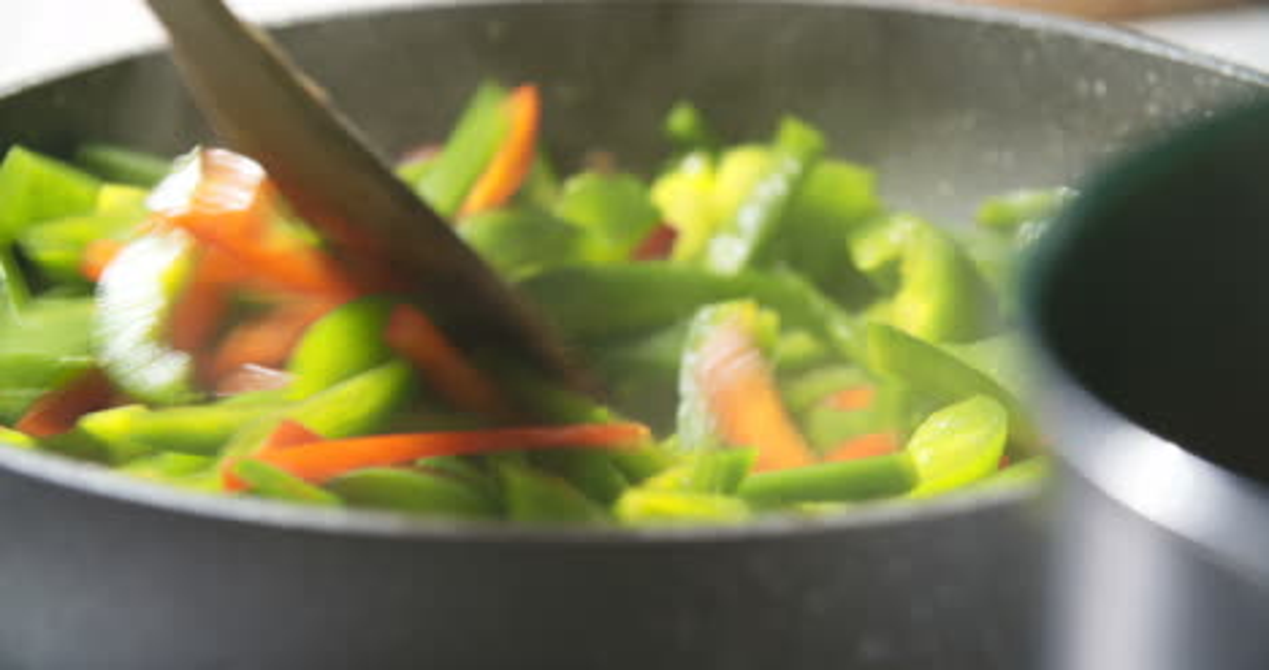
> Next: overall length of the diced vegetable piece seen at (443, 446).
Looks like 6.8 centimeters.
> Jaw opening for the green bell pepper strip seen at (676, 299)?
Around 1.3 centimeters, I'd say.
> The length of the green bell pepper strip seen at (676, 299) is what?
I make the green bell pepper strip seen at (676, 299) about 7.0 centimeters.
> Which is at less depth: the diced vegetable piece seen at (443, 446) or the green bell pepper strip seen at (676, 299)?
It looks like the diced vegetable piece is nearer.
